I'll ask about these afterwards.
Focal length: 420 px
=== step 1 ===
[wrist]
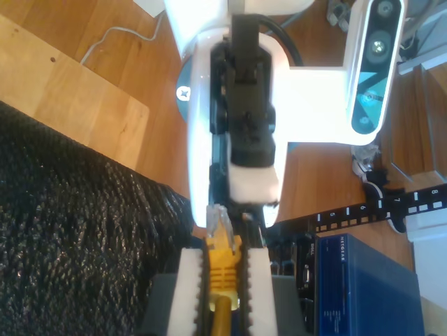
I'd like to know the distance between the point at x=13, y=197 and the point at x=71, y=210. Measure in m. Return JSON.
{"answer_m": 0.07}
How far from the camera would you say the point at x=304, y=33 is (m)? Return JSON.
{"answer_m": 3.08}
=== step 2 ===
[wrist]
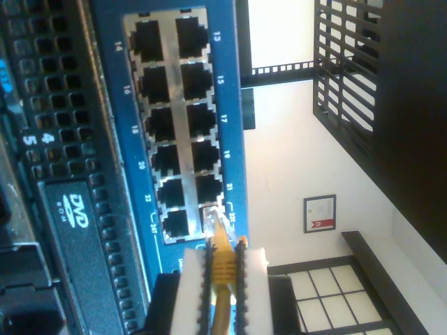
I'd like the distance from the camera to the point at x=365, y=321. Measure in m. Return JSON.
{"answer_m": 3.56}
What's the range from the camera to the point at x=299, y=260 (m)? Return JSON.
{"answer_m": 4.17}
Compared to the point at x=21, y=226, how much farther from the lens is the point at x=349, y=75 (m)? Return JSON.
{"answer_m": 0.31}
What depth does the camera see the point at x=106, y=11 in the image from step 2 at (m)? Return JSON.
{"answer_m": 0.13}
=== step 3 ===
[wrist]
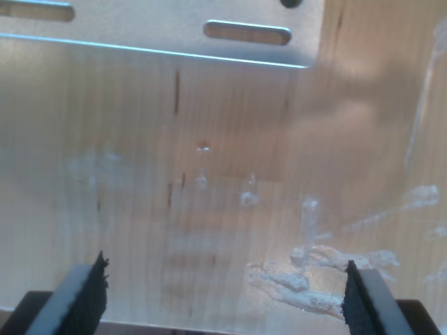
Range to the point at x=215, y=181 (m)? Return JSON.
{"answer_m": 0.16}
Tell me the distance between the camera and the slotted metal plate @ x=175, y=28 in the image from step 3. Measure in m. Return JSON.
{"answer_m": 0.15}
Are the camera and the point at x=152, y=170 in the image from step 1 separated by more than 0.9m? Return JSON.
{"answer": true}
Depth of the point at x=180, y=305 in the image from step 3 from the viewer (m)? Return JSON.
{"answer_m": 0.18}
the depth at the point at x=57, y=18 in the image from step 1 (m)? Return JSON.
{"answer_m": 1.64}
